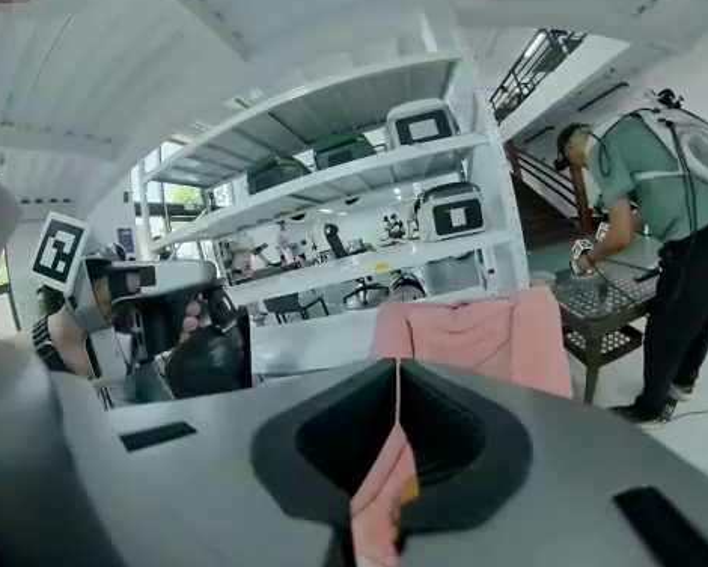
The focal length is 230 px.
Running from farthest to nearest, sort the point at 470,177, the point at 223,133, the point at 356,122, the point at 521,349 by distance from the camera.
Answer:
the point at 356,122
the point at 470,177
the point at 223,133
the point at 521,349

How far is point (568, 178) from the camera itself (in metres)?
2.569

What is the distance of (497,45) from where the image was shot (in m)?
2.327

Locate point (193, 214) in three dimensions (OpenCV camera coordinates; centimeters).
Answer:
(-424.4, -161.4, 532.4)

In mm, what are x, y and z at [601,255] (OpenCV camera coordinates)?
(1042, -78, 611)

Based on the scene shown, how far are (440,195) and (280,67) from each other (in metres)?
1.659

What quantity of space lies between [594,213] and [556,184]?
1.016 m

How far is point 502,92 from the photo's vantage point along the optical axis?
338.7 cm

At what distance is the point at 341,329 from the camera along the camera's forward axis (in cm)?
143.7

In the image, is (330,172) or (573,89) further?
(573,89)

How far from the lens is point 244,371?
3.225 ft

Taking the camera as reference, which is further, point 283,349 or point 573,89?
point 573,89

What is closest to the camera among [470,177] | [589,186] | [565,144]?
[565,144]

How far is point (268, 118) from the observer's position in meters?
0.983

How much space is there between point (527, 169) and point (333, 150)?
5.186 meters

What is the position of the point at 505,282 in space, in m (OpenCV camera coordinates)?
(0.915, 0.019, 1.191)

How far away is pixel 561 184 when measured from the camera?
275.6 centimetres

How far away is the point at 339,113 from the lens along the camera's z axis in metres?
1.094

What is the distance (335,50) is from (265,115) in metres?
0.971

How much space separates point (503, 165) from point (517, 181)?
4.914m

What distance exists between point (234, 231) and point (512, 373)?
189.0 cm

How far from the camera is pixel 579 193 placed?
2293mm

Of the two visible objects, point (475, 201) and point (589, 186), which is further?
point (589, 186)
